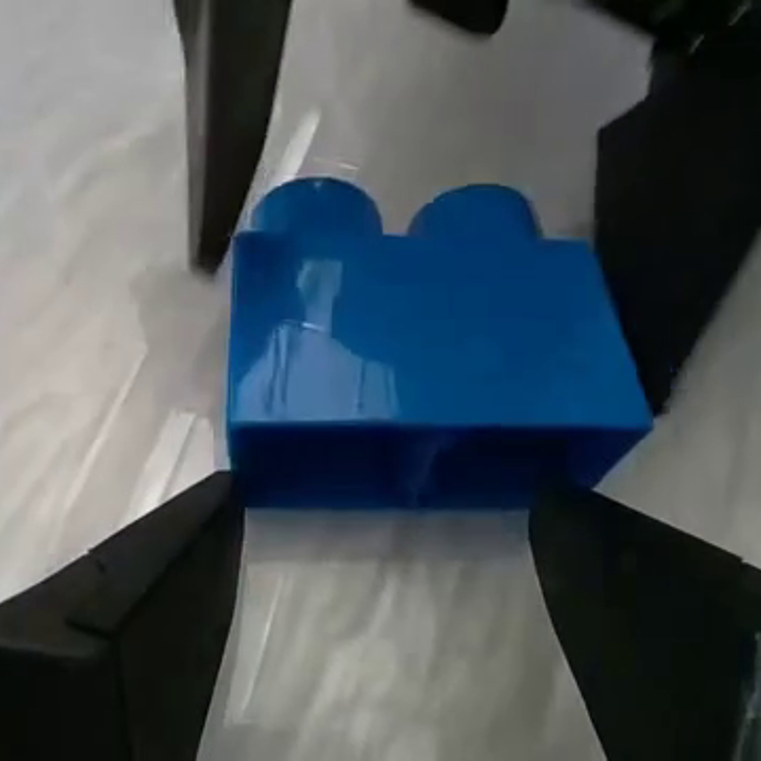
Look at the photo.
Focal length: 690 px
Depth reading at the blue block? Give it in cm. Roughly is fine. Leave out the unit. 10
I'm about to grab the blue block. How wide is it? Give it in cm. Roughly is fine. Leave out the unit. 6
